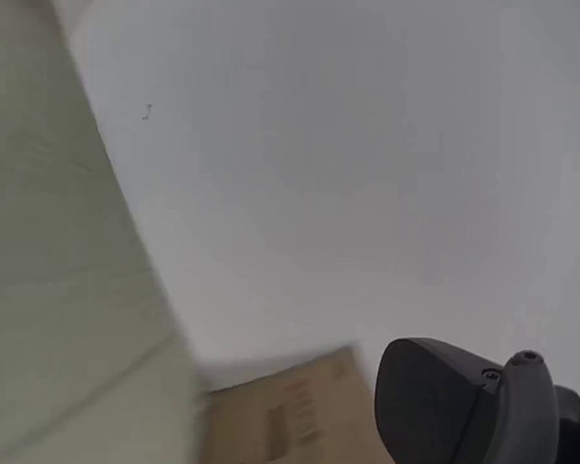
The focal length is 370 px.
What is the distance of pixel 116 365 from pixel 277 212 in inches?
24.46

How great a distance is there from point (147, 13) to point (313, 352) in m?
1.199

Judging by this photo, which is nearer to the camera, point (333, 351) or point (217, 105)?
point (217, 105)

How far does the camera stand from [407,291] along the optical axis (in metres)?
1.173

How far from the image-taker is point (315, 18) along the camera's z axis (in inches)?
38.94

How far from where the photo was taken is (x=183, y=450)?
751 mm

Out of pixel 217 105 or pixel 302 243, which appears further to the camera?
pixel 302 243

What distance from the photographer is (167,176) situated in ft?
3.332

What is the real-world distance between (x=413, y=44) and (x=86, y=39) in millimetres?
1045

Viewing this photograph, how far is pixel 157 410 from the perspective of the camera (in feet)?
2.338

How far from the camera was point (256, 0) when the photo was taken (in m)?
0.957

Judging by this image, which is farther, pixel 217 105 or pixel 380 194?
pixel 380 194

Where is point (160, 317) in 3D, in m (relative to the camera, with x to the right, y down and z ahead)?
(-0.340, 0.243, 0.949)

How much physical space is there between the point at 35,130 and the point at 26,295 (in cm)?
36.0

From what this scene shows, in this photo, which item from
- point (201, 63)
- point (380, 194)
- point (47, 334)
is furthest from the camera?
point (380, 194)

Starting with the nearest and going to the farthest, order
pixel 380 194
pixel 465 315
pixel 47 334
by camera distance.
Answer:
pixel 47 334 < pixel 380 194 < pixel 465 315

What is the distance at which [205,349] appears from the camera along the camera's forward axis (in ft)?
3.719

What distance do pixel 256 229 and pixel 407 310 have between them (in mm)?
571

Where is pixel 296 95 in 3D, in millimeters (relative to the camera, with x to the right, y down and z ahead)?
(32, -389, 1021)

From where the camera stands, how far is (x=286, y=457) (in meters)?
0.787

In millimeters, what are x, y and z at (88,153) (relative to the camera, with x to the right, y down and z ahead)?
(-515, -198, 826)

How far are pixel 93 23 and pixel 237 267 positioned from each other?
2.954 ft

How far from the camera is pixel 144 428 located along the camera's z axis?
628 millimetres
